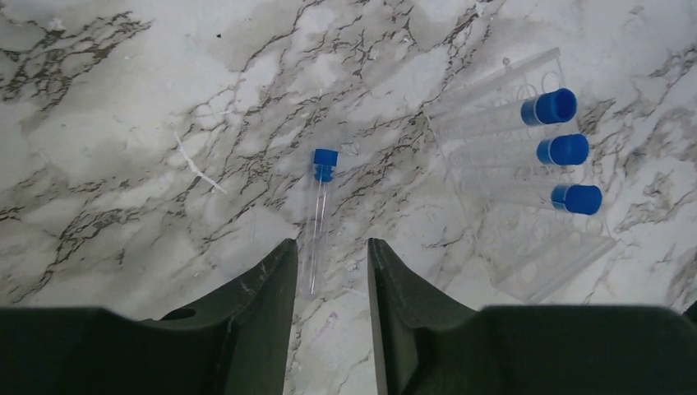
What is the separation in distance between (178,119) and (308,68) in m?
0.072

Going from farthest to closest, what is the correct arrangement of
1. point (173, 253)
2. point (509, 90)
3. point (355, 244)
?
point (509, 90)
point (355, 244)
point (173, 253)

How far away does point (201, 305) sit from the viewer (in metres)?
0.080

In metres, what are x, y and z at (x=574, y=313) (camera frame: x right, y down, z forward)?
(0.022, 0.011, 0.034)

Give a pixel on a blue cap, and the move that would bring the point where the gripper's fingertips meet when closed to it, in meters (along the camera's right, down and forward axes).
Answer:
(325,158), offset (-0.007, -0.042, 0.041)

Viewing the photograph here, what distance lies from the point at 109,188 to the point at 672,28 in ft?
1.308

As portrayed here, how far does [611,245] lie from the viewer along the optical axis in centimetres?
27.5

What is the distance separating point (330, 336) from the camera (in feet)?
0.701

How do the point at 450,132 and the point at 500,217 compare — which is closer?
the point at 450,132

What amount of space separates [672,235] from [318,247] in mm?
305

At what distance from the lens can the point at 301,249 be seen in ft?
0.665

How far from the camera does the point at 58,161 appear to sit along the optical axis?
0.163m

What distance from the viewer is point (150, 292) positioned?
18.1cm

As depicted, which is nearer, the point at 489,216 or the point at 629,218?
the point at 489,216

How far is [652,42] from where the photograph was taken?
267mm

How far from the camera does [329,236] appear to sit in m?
0.207

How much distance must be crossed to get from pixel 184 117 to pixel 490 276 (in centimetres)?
21.3

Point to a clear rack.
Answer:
(552, 262)

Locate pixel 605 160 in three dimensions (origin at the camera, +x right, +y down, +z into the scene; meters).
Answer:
(0.191, -0.031, 0.266)
